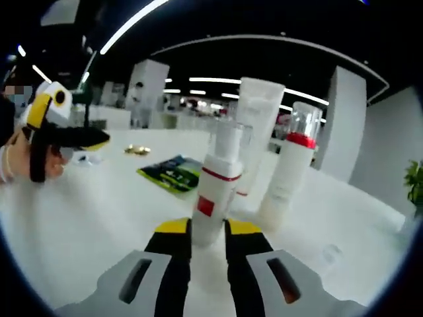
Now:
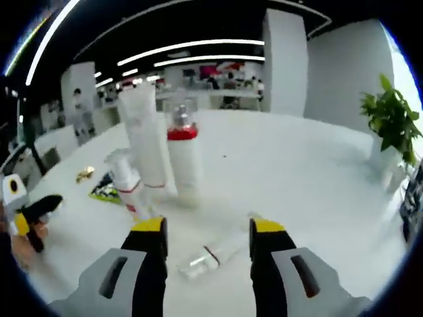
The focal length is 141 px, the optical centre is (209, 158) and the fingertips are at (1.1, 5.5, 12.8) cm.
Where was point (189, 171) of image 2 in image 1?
[293, 182]
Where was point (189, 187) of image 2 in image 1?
[282, 202]
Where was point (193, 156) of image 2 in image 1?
[304, 167]
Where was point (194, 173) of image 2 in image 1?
[296, 187]
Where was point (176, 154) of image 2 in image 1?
[289, 158]
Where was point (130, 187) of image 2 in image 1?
[233, 172]
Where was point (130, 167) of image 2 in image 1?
[239, 147]
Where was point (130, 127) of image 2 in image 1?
[243, 113]
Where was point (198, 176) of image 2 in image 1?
[296, 192]
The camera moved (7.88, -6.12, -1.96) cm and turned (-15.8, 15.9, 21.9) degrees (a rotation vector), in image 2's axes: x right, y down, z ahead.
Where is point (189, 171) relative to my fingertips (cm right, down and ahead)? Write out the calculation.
In image 1: (293, 182)
Lens distortion: too large to triangulate
Depth by eye: about 18.3 cm
Right of the camera: about -2.7 cm
Down from the camera: about 1.8 cm
Offset = (right, down, depth) - fingertips = (-2.7, 1.8, 18.3) - (1.1, 5.5, 12.8) = (-3.8, -3.7, 5.5) cm
Would the fingertips close on that exact spot? no
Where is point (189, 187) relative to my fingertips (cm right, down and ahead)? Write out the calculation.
In image 1: (282, 202)
Lens distortion: too large to triangulate
Depth by eye: about 19.7 cm
Right of the camera: about -2.9 cm
Down from the camera: about 4.3 cm
Offset = (right, down, depth) - fingertips = (-2.9, 4.3, 19.7) - (1.1, 5.5, 12.8) = (-4.0, -1.2, 6.9) cm
Would the fingertips close on that exact spot? no
